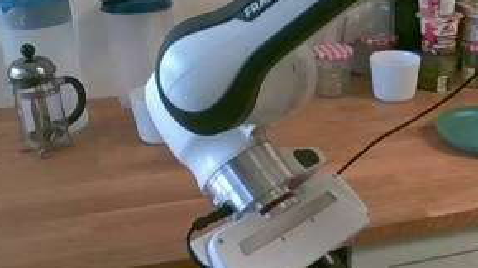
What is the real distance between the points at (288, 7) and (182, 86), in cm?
11.1
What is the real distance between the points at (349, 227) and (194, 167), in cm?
17.3
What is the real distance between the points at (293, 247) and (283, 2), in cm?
24.3
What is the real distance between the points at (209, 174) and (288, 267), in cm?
12.1
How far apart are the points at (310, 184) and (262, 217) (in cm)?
7.1
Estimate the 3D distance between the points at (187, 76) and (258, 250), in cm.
18.1
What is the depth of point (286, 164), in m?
0.672
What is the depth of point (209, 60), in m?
0.542
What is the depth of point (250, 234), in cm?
63.1
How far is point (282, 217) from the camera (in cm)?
66.2
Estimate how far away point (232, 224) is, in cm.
62.5
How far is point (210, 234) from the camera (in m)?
0.611
